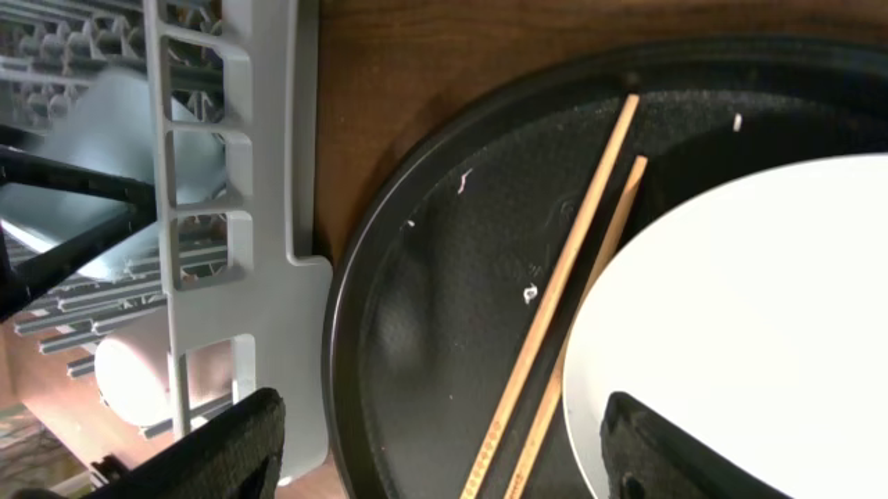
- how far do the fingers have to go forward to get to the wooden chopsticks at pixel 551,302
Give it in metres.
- approximately 0.112 metres
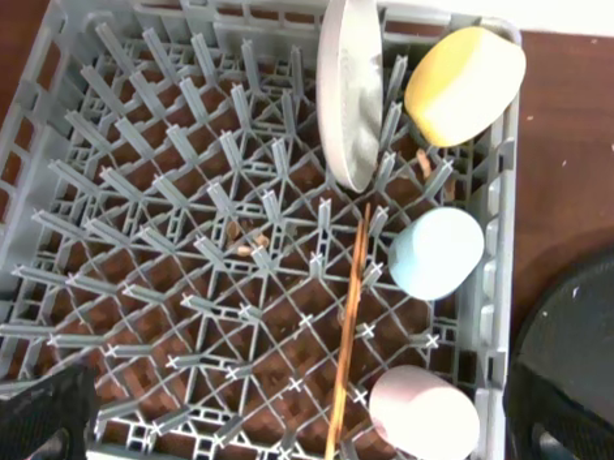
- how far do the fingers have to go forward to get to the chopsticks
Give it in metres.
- approximately 0.268 metres
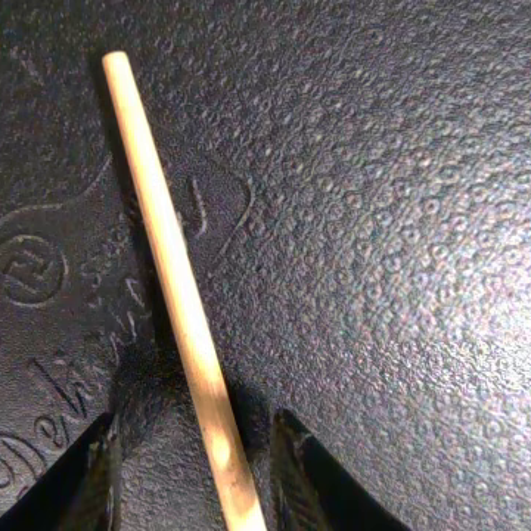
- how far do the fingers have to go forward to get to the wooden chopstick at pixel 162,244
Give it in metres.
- approximately 0.011 metres
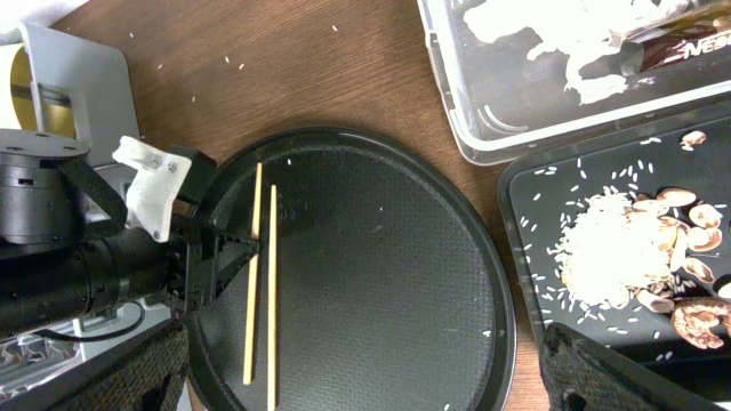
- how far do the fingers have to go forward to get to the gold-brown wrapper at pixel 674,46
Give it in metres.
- approximately 0.194 metres
